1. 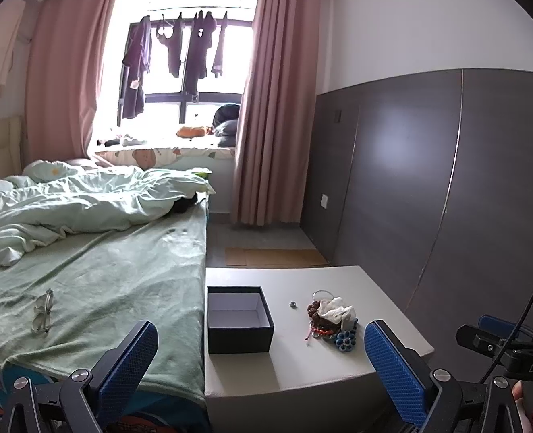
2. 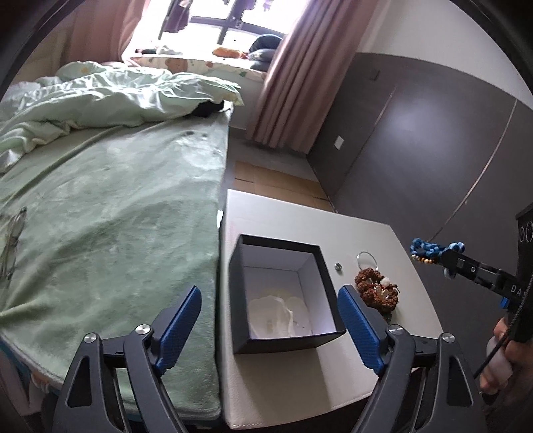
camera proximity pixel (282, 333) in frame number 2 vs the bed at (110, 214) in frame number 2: pixel (282, 333) in frame number 2
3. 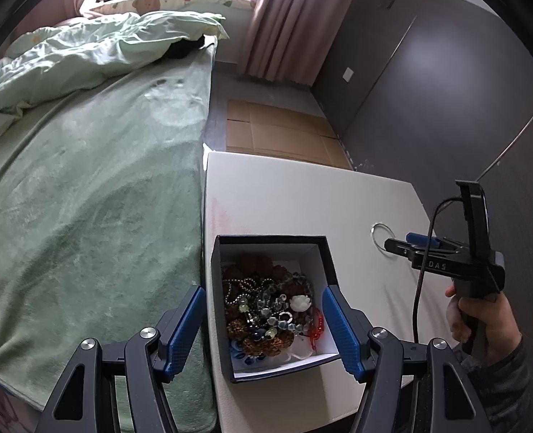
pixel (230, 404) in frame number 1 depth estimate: 28.3cm
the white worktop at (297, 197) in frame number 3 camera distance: 30.6cm
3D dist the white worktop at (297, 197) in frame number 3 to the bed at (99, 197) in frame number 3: 26.4cm
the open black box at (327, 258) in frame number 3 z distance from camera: 20.0cm
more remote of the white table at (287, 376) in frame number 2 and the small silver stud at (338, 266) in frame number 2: the small silver stud
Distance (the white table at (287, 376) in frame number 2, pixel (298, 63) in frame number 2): 172.9cm
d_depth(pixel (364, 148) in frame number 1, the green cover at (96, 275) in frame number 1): 77.8cm
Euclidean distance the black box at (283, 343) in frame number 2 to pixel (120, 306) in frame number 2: 17.2cm
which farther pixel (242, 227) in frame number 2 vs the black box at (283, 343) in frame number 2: pixel (242, 227) in frame number 2
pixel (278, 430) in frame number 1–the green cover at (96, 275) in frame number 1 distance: 54.6cm
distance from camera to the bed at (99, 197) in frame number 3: 21.4cm
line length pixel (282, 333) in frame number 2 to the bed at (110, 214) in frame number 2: 28.1cm
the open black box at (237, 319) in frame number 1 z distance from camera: 43.8cm
